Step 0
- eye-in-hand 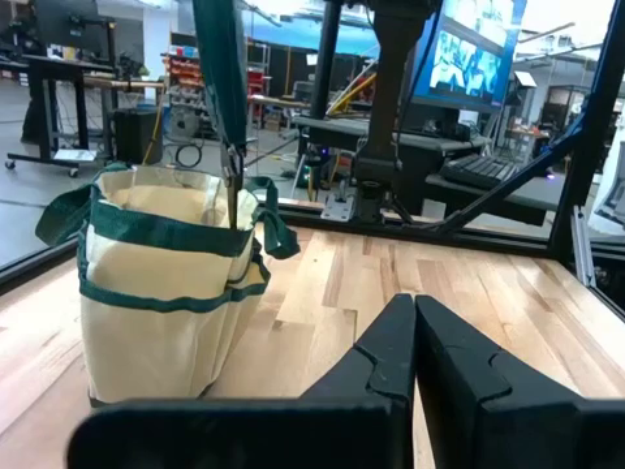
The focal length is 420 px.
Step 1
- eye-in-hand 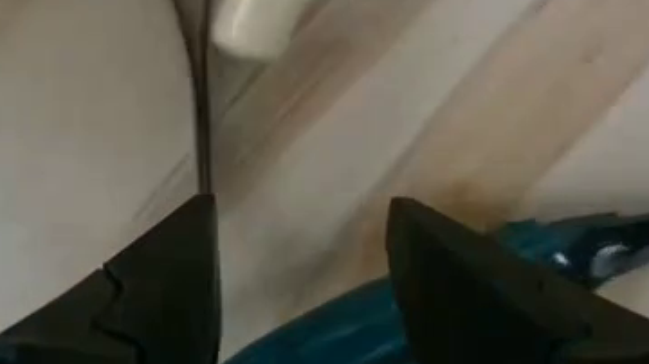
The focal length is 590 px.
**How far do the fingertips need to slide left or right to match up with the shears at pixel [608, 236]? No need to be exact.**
9 centimetres to the right

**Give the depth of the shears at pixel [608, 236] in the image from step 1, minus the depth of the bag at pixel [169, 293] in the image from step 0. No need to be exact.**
-14 centimetres

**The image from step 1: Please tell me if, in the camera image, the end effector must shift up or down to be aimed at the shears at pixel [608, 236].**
down

